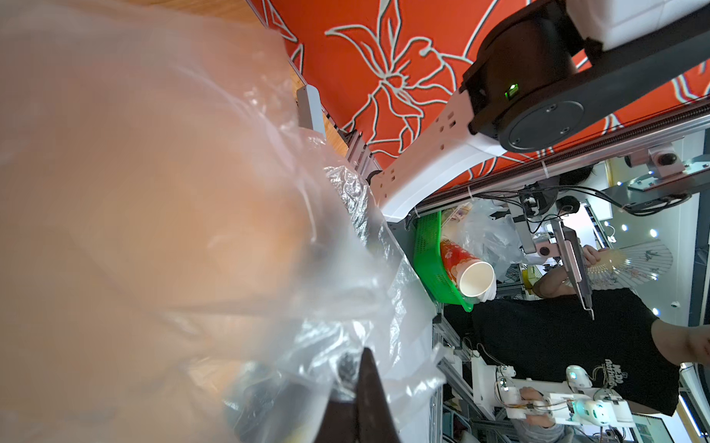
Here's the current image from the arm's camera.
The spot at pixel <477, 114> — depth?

Looks like 237 millimetres.

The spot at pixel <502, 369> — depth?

Looks like 813 millimetres.

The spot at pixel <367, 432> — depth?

Looks like 64 millimetres.

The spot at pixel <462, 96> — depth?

Looks like 259 millimetres.

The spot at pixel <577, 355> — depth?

Looks like 799 millimetres.

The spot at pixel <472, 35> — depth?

Looks like 498 millimetres.

